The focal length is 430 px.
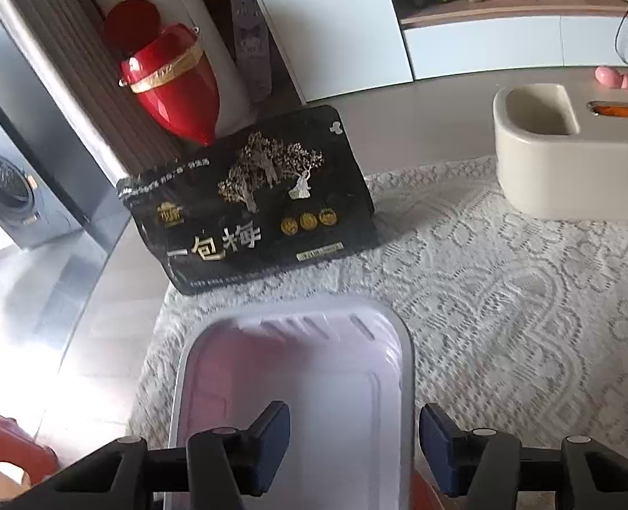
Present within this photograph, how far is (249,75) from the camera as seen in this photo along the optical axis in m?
1.772

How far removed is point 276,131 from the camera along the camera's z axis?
14.58 inches

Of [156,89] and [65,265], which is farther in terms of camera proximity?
[65,265]

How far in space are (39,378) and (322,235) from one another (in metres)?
1.329

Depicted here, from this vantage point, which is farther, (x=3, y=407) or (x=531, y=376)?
(x=3, y=407)

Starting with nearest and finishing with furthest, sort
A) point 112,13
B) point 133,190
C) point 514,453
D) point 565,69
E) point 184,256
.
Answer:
point 514,453, point 133,190, point 184,256, point 112,13, point 565,69

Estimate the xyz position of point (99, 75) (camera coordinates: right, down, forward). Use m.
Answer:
(-0.744, -0.636, 1.267)

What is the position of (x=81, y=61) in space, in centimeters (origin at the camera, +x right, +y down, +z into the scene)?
(-78.8, -67.2, 119.8)

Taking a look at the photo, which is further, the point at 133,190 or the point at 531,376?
the point at 133,190

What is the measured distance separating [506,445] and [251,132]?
33.8cm

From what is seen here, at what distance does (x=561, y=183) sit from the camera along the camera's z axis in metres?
0.341

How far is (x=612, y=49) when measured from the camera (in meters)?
1.181

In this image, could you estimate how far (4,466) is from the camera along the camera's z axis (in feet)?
2.923

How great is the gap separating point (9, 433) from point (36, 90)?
1.118m

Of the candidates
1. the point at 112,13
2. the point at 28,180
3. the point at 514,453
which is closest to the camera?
the point at 514,453

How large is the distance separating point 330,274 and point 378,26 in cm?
127.1

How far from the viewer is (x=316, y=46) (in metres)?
1.482

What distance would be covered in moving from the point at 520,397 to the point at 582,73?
1.501 metres

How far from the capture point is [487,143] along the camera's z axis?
1.169 m

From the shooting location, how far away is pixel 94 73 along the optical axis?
1246 mm

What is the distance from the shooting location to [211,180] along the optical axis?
0.388 metres

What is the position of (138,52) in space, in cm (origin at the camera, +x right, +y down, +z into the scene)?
(-54.6, -63.5, 115.2)

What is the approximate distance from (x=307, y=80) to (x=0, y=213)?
1.610 meters
